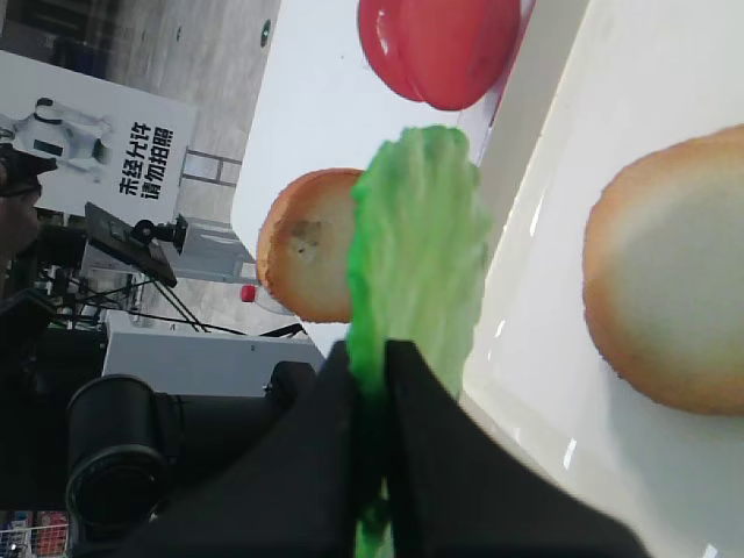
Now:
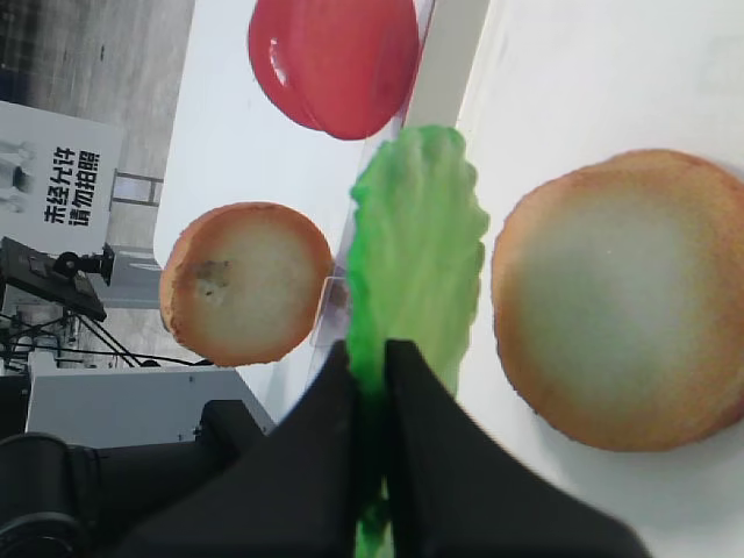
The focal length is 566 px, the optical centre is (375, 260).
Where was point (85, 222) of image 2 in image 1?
[156, 196]
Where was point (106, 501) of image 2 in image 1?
[187, 441]
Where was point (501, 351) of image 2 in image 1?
[589, 317]
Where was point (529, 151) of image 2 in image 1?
[629, 126]
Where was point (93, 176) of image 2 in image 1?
[166, 151]
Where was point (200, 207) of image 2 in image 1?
[280, 179]
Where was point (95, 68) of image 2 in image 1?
[172, 48]
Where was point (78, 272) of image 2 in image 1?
[152, 240]
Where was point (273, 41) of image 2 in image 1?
[381, 12]
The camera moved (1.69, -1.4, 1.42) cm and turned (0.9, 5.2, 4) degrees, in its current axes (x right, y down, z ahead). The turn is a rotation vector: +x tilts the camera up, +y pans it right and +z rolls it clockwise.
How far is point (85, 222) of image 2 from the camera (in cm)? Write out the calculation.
Same point in image 1: (156, 196)
Lens distortion: small
Corrected for the turn = (156, 196) rotated by (-0.9, -5.2, -4) degrees = (91, 220)
Disparity in x = 91 - 85 = 6 px, too small to triangulate
Estimated depth ≈ 290.1 cm
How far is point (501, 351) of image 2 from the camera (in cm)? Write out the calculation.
Same point in image 1: (589, 317)
Lens distortion: small
Corrected for the turn = (589, 317) rotated by (-0.9, -5.2, -4) degrees = (536, 311)
Disparity in y = 311 - 351 = -40 px
Pixels from centre = 311 - 260 = 51 px
Depth = (focal length * move down - pixels from centre * move ahead) / disparity = (566 * (-1.4) - 51 * 1.42) / (-40) = (-792.4 - 72.42) / (-40) = -864.82 / (-40) = 21.6 cm
